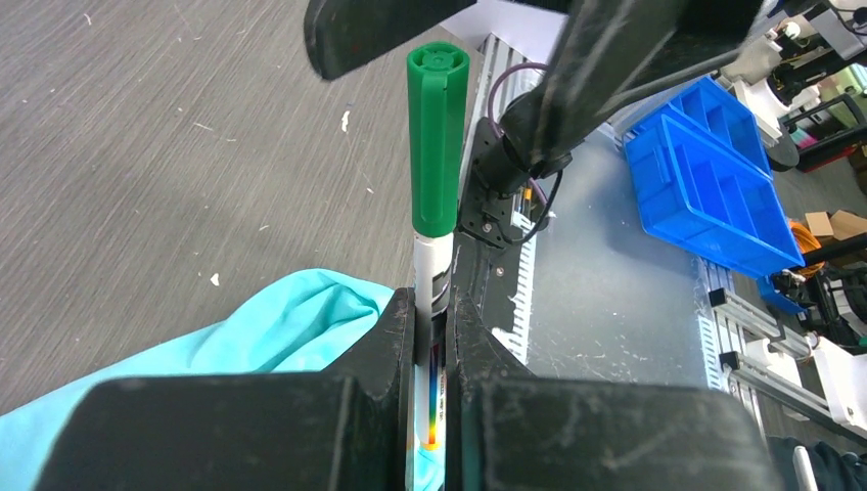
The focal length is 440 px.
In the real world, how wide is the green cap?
0.01 metres
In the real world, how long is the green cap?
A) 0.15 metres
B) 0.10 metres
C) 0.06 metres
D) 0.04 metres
D)
